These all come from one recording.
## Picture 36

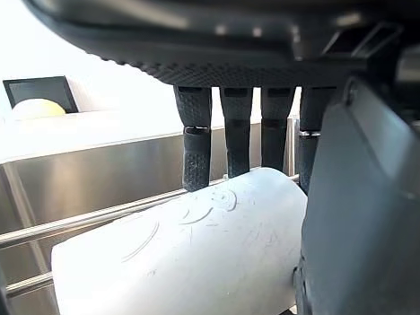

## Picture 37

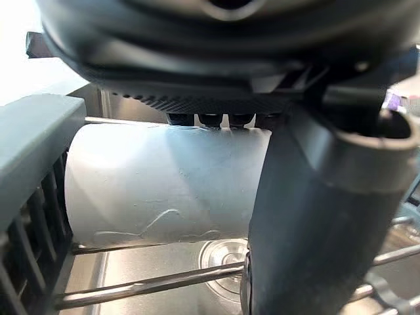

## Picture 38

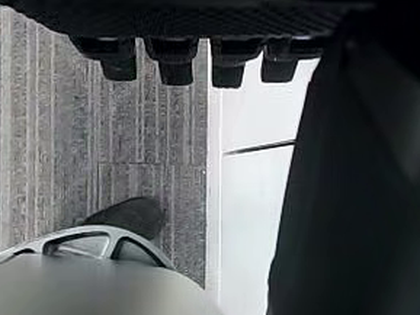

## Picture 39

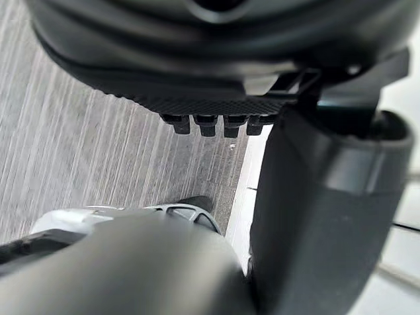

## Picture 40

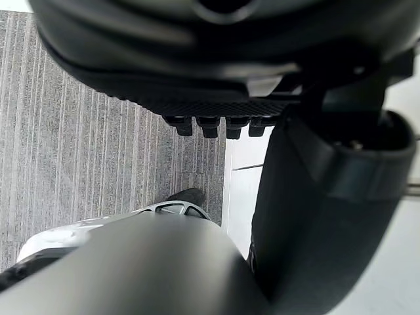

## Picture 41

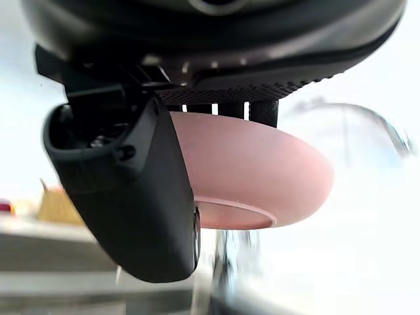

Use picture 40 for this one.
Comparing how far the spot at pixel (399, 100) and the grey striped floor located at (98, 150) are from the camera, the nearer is the spot at pixel (399, 100).
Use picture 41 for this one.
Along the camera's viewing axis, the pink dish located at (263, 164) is 90 mm out.
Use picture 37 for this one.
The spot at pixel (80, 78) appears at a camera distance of 313 mm.
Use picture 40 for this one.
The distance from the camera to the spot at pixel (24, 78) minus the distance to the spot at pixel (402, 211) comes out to 402 mm.
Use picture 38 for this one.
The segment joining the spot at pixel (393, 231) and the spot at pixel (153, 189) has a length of 547 mm.
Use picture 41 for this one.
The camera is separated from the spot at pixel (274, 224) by 120 mm.
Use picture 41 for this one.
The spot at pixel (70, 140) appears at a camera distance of 49 mm.
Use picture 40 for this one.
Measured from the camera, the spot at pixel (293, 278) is 62 mm away.
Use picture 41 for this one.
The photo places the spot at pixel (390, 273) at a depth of 238 mm.
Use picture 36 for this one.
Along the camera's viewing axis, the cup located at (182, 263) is 79 mm out.
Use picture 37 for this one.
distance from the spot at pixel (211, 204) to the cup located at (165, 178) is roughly 23 mm
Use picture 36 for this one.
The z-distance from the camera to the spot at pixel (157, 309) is 74 mm.
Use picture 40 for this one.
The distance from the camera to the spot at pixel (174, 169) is 582 mm.
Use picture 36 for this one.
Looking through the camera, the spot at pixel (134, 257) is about 81 mm away.
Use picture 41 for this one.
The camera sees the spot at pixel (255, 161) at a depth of 89 mm.
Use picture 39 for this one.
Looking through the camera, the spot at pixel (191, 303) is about 62 mm away.
